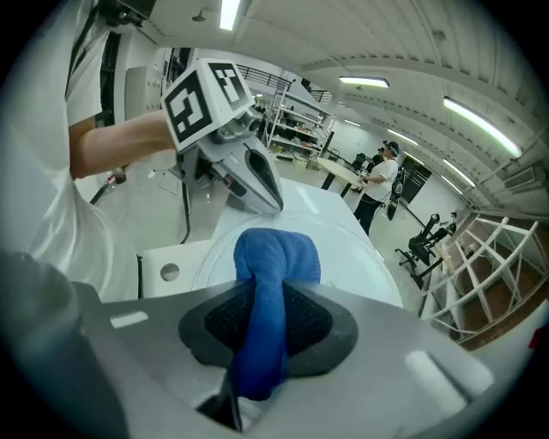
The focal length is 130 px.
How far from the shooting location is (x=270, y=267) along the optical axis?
102 mm

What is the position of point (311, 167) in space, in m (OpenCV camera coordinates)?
(1.218, -1.526, 3.898)

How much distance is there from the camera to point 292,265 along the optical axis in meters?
0.111

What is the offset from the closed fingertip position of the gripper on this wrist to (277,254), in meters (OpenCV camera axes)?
(0.010, -0.019, 0.001)

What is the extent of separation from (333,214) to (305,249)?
19.3cm

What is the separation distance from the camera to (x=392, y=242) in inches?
89.56

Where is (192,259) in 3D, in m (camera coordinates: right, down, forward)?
(-0.274, 0.149, 0.381)

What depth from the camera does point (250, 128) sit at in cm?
14.7

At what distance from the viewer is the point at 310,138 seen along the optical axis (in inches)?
150.13

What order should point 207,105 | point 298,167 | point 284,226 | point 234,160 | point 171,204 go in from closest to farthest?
point 207,105, point 234,160, point 284,226, point 171,204, point 298,167

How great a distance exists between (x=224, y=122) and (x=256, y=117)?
2.47 inches

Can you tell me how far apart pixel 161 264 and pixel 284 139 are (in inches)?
158.38

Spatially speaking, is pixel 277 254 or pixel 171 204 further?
pixel 171 204

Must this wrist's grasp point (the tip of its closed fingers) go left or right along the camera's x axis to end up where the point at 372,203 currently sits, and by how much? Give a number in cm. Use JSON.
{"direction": "right", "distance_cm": 161.7}

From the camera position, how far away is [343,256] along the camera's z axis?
0.198 m

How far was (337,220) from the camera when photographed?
0.879 feet

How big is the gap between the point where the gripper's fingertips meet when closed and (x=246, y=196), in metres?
0.104

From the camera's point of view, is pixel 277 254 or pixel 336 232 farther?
pixel 336 232

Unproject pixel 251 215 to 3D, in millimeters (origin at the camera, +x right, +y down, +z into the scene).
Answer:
(-34, 1, 199)

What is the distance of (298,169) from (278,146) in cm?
90.6

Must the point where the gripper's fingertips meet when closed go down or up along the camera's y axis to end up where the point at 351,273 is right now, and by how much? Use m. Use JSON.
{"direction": "down", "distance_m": 0.042}

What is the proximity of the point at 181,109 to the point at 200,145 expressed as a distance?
1.82 inches

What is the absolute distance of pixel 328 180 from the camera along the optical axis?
2.064 m

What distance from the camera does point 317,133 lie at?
3.523 metres

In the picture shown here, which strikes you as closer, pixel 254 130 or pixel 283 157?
pixel 254 130

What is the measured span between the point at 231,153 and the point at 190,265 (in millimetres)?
396

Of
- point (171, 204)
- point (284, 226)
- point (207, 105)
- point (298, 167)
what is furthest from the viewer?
point (298, 167)
